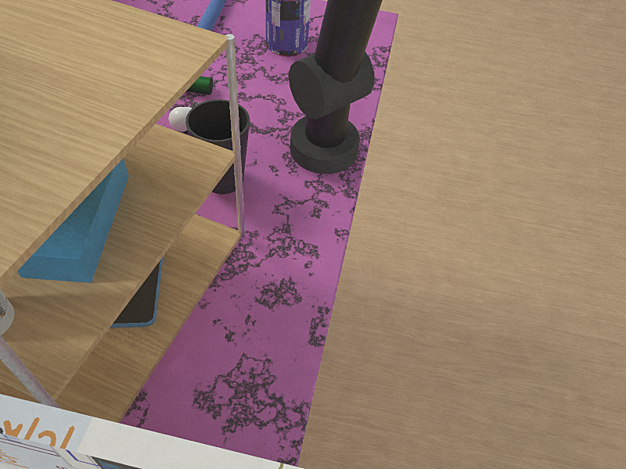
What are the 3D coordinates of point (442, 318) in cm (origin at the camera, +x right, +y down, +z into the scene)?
(37.4, 24.3, 159.5)

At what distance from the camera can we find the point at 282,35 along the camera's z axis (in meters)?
0.923

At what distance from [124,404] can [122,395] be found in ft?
0.035

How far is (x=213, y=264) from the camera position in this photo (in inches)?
26.60

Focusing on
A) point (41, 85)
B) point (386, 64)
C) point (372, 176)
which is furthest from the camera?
point (372, 176)

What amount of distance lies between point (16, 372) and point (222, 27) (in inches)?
31.01

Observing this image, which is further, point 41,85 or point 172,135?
point 172,135

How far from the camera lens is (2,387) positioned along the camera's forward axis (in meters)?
0.567

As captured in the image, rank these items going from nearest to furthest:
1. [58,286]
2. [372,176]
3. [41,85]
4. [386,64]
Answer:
1. [41,85]
2. [58,286]
3. [386,64]
4. [372,176]

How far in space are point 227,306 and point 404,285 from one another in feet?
3.529

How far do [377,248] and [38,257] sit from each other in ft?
4.423

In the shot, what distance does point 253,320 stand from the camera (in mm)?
641

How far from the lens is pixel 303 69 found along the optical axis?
0.684 meters

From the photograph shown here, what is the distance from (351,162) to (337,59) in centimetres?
17.8

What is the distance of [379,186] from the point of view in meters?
1.899

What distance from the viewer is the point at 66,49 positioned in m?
0.461

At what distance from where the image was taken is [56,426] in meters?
0.308

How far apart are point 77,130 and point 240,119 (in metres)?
0.332

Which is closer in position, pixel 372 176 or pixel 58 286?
pixel 58 286

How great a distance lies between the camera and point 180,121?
80.1cm

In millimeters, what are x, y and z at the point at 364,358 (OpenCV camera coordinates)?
(140, 338, 1503)

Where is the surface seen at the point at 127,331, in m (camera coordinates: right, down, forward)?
(-0.207, 0.108, 0.614)
